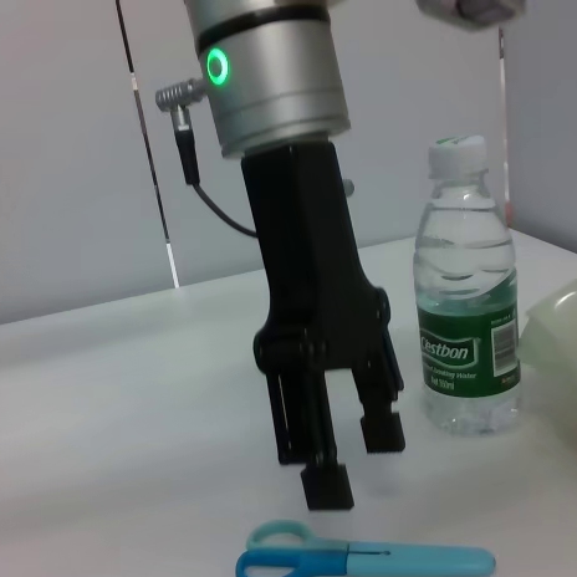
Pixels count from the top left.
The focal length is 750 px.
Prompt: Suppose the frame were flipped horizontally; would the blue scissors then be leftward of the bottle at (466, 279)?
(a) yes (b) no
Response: b

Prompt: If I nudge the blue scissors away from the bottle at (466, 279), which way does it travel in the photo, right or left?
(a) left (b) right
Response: a

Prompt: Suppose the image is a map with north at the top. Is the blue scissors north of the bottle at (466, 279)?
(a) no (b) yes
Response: a

